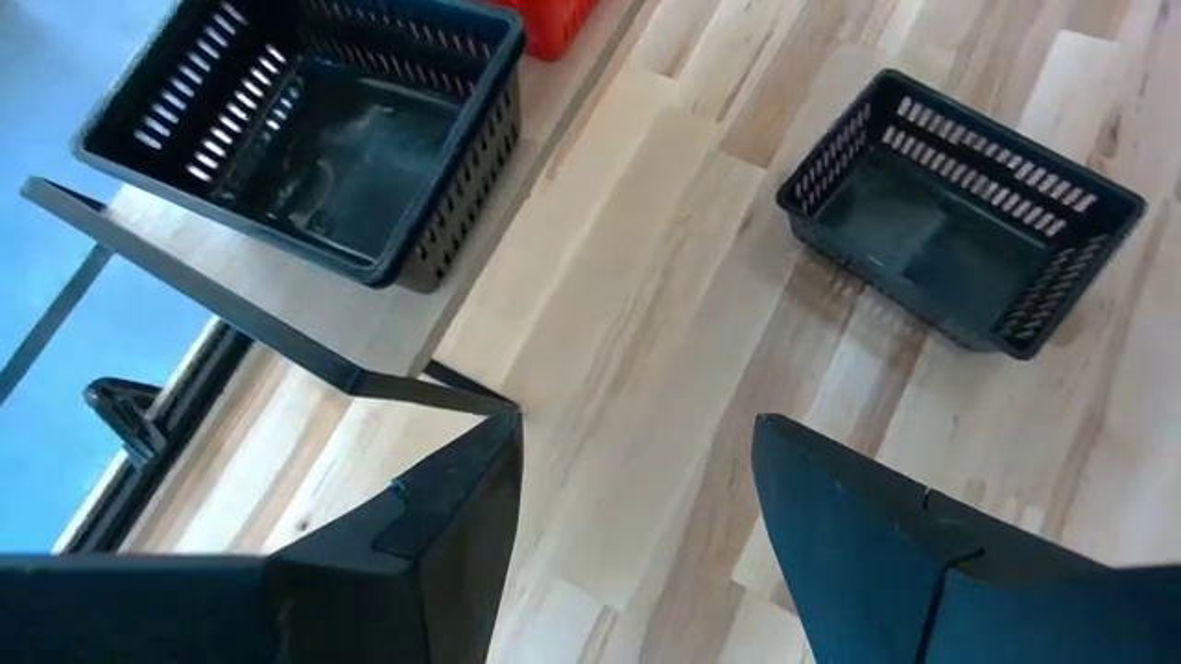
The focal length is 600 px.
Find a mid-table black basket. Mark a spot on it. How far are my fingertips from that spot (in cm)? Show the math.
Where the fingertips would meet: pixel (650, 442), depth ≈ 11.0 cm
Mid-table black basket: pixel (962, 203), depth ≈ 37.8 cm
Forward = object depth − fingertip depth = 37.8 − 11.0 = 26.8 cm
Right of the fingertips ≈ 22.4 cm
Down from the fingertips ≈ -10.5 cm
Straight-line distance = √(forward² + right² + down²) = √(26.8² + 22.4² + (-10.5)²) = 36.5 cm
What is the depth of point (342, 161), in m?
0.273
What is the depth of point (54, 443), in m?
1.421
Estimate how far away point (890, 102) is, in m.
0.367
